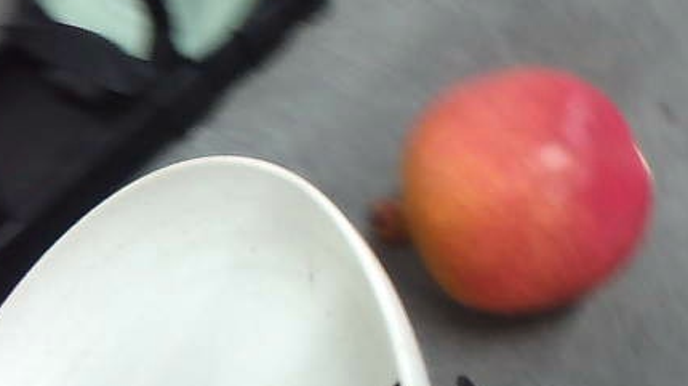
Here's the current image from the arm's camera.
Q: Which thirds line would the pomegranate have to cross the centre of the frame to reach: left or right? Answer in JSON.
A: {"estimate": "left"}
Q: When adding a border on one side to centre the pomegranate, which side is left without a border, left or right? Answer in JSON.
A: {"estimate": "left"}
